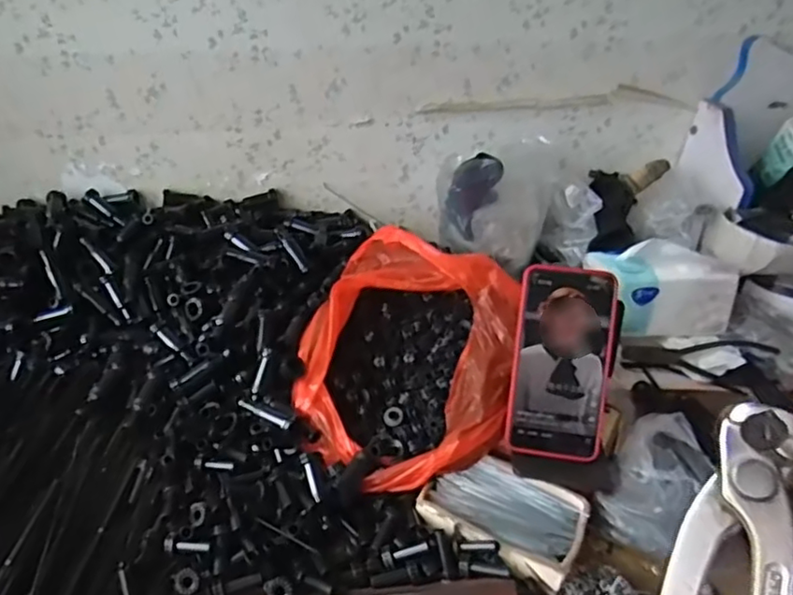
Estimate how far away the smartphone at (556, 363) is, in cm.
53.5
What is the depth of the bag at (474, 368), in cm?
59.7
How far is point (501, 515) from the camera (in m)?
0.516
